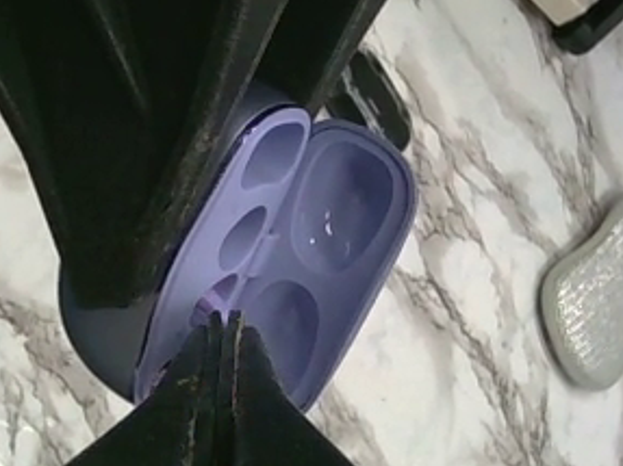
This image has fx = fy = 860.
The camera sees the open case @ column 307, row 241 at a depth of 15.9cm.
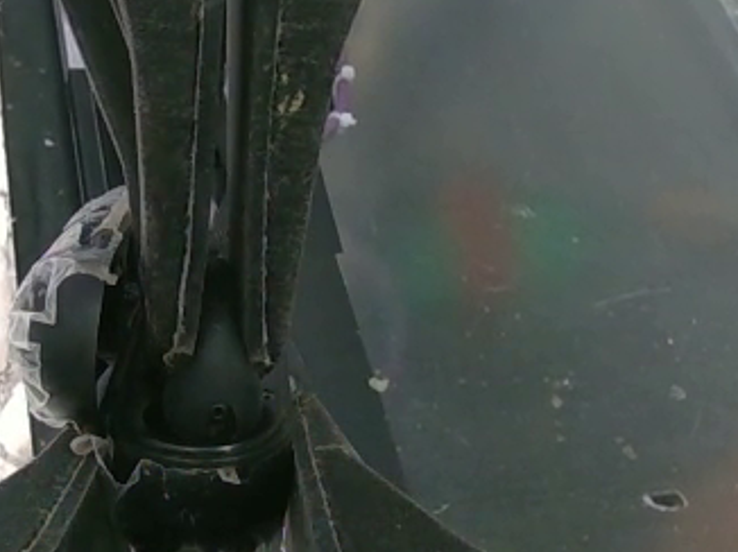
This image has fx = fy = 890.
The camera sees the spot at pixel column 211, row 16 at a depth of 9.1cm.
